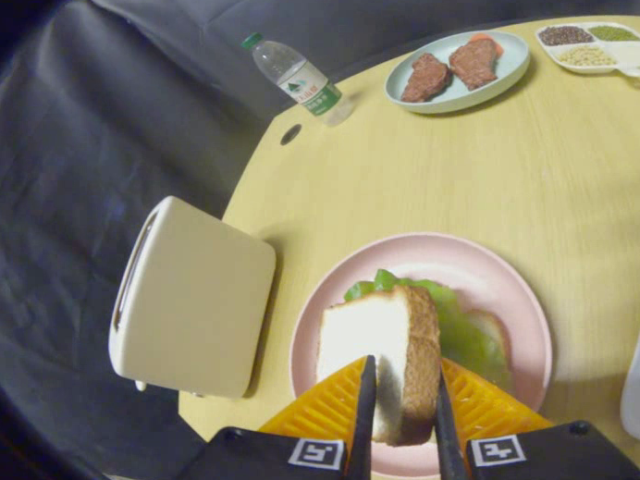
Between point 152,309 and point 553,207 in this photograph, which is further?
point 152,309

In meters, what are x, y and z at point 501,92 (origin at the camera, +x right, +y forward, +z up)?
(0.182, 0.247, 0.189)

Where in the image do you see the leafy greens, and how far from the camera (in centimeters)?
(467,334), 15.9 centimeters

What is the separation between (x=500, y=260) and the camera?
0.175m

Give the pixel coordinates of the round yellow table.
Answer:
[591,166]

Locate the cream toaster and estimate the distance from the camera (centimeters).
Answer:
(194, 306), 28.6 centimeters

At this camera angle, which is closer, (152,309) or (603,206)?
(603,206)

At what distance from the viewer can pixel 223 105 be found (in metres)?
0.785

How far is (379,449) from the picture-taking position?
18.2cm

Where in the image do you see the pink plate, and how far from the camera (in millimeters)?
(518, 306), 156 millimeters

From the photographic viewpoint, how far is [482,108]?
27.4 cm

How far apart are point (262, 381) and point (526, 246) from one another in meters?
0.313

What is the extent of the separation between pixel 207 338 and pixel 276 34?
2.351 ft

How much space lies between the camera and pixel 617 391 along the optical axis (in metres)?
0.091

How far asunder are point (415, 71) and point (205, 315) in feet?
1.478

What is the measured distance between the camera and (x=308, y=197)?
0.414m

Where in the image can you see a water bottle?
[296,80]

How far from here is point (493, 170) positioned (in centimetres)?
23.1

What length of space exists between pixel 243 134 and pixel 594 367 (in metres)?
0.946

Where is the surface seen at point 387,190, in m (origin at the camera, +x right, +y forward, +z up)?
(0.070, 0.313, 0.061)

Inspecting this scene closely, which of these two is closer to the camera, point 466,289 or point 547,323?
point 547,323

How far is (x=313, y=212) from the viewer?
387mm
